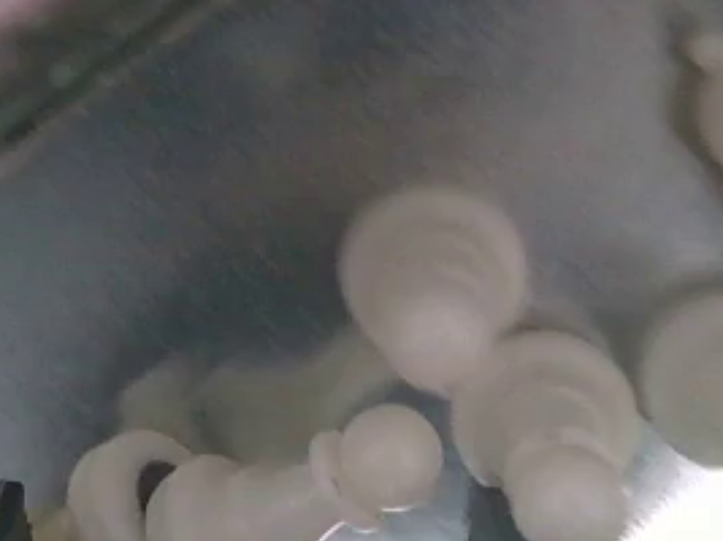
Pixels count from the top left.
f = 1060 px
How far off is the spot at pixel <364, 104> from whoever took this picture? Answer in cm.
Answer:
9.9 cm
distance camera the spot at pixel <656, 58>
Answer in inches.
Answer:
3.8 in
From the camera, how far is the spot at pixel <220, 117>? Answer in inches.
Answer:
3.9 in
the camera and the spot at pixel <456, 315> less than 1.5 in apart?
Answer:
no
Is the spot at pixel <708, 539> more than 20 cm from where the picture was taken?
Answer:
no
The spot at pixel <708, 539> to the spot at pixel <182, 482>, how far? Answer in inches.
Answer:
1.9 in
